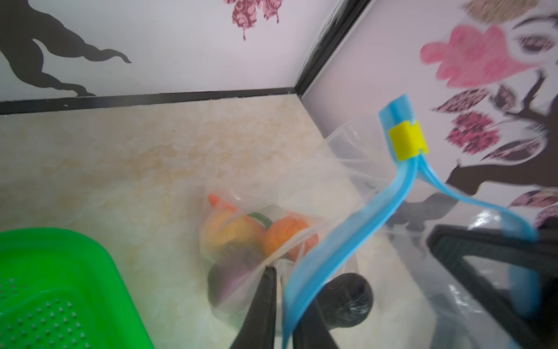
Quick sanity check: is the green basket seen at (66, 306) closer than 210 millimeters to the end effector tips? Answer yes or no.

No

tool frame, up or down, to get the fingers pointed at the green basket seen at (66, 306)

Down

